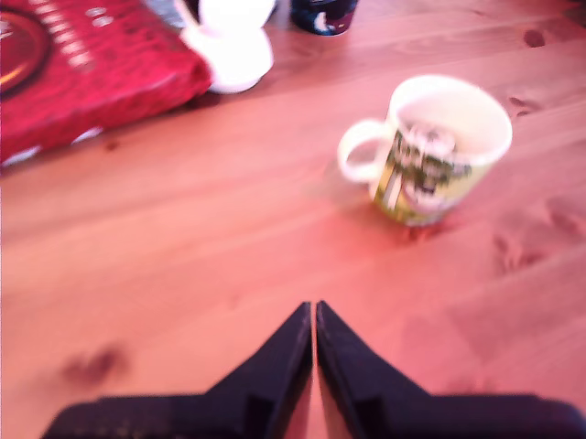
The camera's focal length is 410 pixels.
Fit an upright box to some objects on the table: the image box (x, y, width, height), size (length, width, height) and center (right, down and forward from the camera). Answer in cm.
- white printed mug: [338, 75, 174, 151], [9.8, 8.0, 7.9], [9.0, -4.9, 30.5] cm

